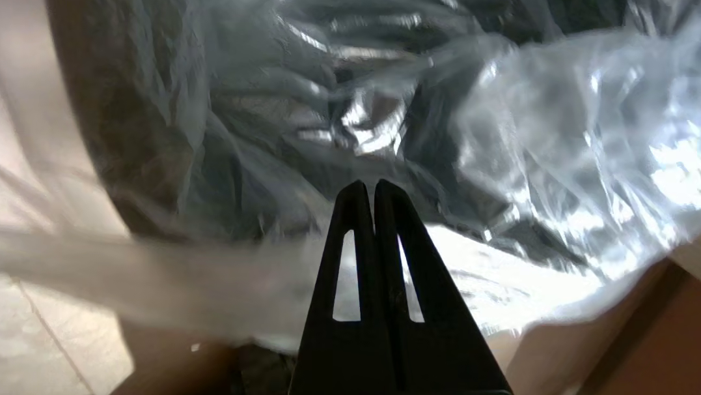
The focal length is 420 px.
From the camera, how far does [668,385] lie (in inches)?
40.76

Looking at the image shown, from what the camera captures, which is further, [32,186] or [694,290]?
[694,290]

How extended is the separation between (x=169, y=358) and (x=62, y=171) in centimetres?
31.5

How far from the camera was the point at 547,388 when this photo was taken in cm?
124.0

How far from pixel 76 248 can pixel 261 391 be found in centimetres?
25.7

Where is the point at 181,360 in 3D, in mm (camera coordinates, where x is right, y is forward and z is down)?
(-229, 550, 219)

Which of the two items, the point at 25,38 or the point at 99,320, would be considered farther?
the point at 99,320

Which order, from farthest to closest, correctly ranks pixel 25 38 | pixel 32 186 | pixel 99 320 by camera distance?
pixel 99 320, pixel 32 186, pixel 25 38

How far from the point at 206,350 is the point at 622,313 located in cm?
101.4

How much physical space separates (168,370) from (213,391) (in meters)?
0.083

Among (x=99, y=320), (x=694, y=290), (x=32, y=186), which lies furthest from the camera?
(x=694, y=290)

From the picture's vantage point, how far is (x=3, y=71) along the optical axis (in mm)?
288

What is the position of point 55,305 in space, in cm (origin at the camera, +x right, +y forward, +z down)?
(-31.3, 42.7, 11.4)

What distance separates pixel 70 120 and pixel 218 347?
1.203 feet

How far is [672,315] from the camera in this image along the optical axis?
98.4 centimetres

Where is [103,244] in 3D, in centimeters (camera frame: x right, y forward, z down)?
(-23.0, 37.9, 4.3)

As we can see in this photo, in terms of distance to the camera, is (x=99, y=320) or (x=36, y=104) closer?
(x=36, y=104)

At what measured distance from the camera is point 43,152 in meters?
0.321

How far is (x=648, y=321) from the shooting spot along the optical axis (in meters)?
1.041

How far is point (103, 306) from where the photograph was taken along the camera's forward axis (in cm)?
45.2

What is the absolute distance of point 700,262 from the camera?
2.016ft

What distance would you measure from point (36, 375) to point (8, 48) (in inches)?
15.29

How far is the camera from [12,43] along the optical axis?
279mm
